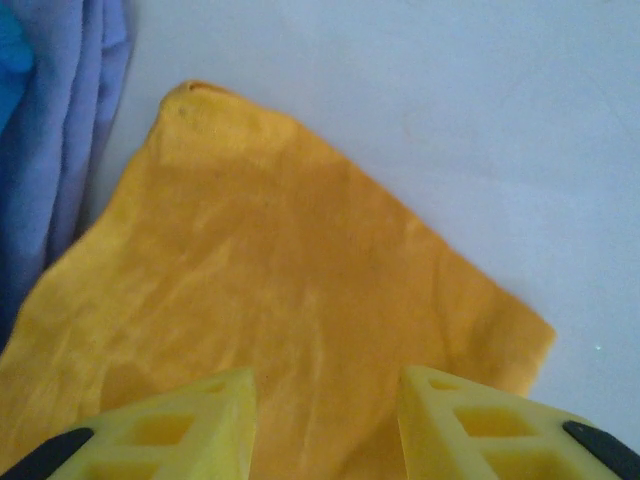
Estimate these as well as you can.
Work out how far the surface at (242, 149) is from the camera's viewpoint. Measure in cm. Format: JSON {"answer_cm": 13.6}
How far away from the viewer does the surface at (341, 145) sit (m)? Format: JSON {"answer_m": 0.141}
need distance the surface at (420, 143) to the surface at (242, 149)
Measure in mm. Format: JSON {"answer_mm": 63}
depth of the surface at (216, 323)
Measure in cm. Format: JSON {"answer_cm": 14.1}
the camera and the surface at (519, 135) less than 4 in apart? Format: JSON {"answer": false}
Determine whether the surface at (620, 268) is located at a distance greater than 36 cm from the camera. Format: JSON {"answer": false}
